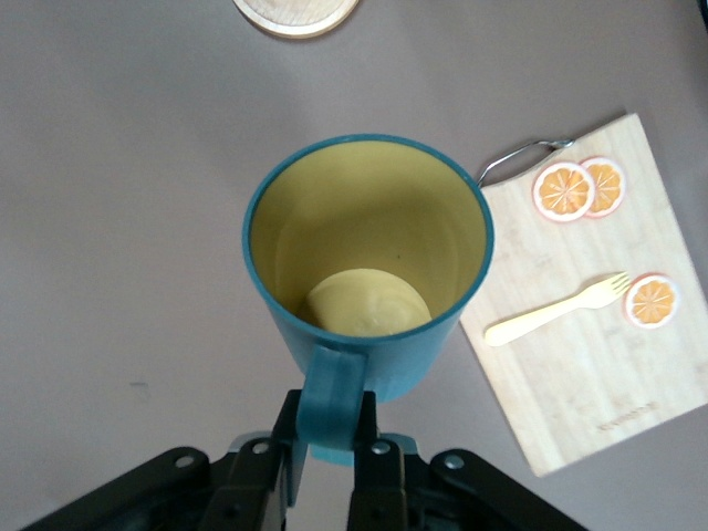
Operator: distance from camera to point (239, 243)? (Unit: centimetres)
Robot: 44.5
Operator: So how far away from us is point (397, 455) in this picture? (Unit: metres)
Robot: 0.115
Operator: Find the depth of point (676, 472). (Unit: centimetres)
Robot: 50.3
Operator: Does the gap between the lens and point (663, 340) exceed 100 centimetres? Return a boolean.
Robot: False
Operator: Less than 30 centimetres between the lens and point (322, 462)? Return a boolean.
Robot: False
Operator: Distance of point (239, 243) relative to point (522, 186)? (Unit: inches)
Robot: 11.5
